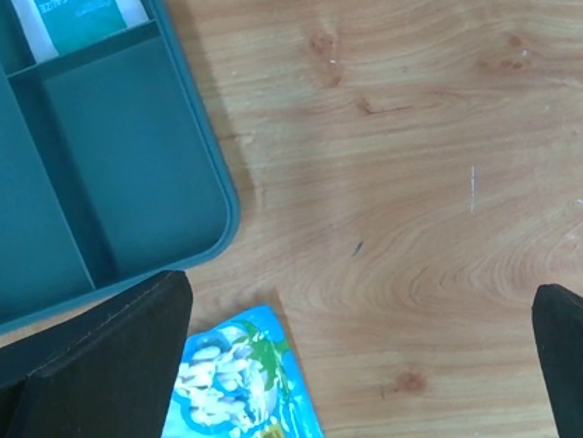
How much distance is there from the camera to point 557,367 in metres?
0.122

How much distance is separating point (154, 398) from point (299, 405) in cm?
18.9

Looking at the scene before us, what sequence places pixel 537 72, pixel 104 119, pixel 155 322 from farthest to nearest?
pixel 104 119 > pixel 537 72 > pixel 155 322

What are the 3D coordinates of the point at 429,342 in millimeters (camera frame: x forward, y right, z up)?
(302, 71, -63)

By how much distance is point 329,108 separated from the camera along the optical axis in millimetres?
293

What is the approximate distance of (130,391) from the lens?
4.59 inches

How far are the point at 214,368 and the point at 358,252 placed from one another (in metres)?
0.091

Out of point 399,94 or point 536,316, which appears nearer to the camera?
point 536,316

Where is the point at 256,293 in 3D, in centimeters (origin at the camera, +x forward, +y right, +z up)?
(31.0, -1.7, -3.7)

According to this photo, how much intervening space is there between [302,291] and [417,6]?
0.493 ft

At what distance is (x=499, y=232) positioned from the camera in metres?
0.290

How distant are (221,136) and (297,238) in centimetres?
6.2

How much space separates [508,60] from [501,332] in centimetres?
13.5

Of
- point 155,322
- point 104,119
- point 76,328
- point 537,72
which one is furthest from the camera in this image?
point 104,119

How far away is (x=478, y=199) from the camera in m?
0.290

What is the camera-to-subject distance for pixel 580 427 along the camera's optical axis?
108 millimetres

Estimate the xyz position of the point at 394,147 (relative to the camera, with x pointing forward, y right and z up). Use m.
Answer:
(0.291, 0.051, 0.035)

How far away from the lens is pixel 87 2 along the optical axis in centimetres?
29.5

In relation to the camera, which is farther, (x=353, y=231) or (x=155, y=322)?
(x=353, y=231)

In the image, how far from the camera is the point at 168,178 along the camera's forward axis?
306 millimetres

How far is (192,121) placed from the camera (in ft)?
0.986

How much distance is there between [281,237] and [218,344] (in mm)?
61

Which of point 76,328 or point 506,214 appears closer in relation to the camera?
point 76,328
